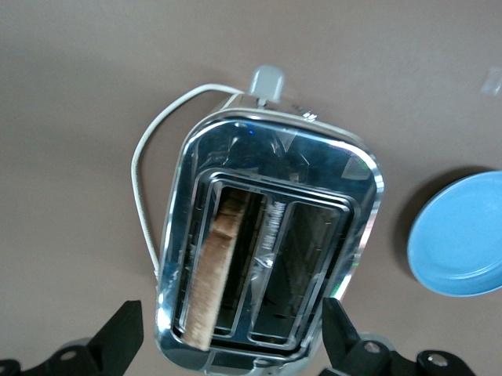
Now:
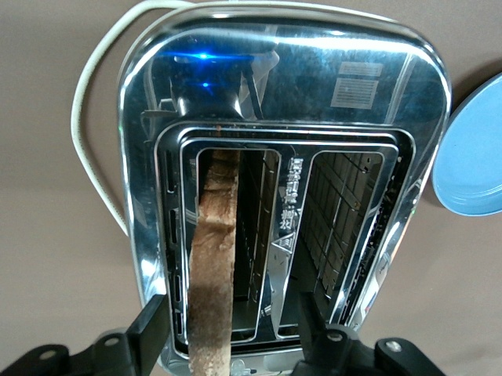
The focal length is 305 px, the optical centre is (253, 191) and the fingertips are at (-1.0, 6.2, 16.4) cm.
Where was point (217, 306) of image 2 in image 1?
[212, 282]
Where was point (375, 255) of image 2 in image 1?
[326, 285]
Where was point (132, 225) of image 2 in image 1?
[169, 223]
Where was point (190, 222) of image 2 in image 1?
[206, 229]
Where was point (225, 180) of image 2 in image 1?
[234, 210]
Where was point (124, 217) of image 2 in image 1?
[151, 233]
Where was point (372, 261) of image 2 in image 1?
[324, 289]
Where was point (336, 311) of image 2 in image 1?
[294, 328]
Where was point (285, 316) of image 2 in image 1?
[257, 326]
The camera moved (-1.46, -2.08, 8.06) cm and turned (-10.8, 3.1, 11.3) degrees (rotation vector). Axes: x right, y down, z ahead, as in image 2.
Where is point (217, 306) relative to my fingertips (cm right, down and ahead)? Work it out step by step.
Match in image 1: (212, 282)
Lens distortion: small
Corrected for the turn = (212, 282) rotated by (10.8, -3.1, -11.3) degrees = (210, 230)
Shift in y = 230 − 306 = -76 px
Pixels from centre = 230 − 191 = 39 px
Depth = (focal length × move down − pixels from centre × move ahead) ÷ shift = (305 × (-2.08) − 39 × 8.06) ÷ (-76) = (-634.4 − 314.34) ÷ (-76) = -948.74 ÷ (-76) = 12.5 cm
Right of the camera = (x − centre x) × depth ÷ focal length = (217 − 253) × 12.5 ÷ 305 = -1.5 cm
Down from the camera = (y − centre y) × depth ÷ focal length = (306 − 191) × 12.5 ÷ 305 = 4.7 cm
From the fingertips = (right, down, depth) − fingertips = (-1.5, 4.7, 12.5) − (-1.0, 6.2, 16.4) = (-0.5, -1.5, -3.9) cm
Between the fingers? no
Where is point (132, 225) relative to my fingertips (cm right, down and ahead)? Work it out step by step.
Match in image 1: (169, 223)
Lens distortion: small
Corrected for the turn = (169, 223) rotated by (10.8, -3.1, -11.3) degrees = (154, 183)
Shift in y = 183 − 225 = -42 px
Pixels from centre = 183 − 191 = -8 px
Depth = (focal length × move down − pixels from centre × move ahead) ÷ shift = (305 × (-2.08) − (-8) × 8.06) ÷ (-42) = (-634.4 − (-64.48)) ÷ (-42) = -569.92 ÷ (-42) = 13.6 cm
Right of the camera = (x − centre x) × depth ÷ focal length = (132 − 253) × 13.6 ÷ 305 = -5.4 cm
Down from the camera = (y − centre y) × depth ÷ focal length = (225 − 191) × 13.6 ÷ 305 = 1.5 cm
From the fingertips = (right, down, depth) − fingertips = (-5.4, 1.5, 13.6) − (-1.0, 6.2, 16.4) = (-4.4, -4.7, -2.8) cm
Between the fingers? no
